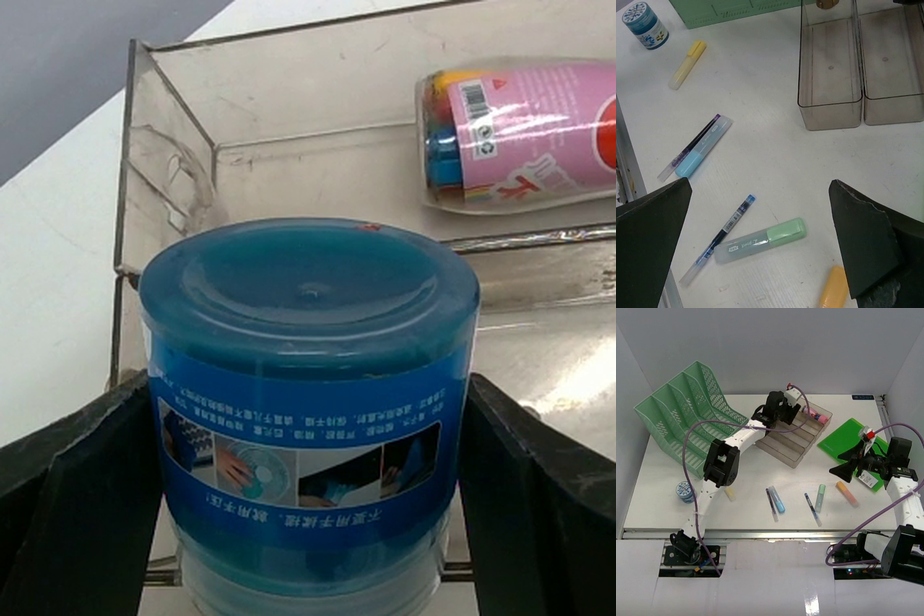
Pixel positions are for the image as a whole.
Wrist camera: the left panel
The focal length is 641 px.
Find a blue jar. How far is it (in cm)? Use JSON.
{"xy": [309, 406], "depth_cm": 9.6}
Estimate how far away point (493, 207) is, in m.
0.21
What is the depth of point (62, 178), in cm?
27.0
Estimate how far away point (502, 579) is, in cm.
10.3
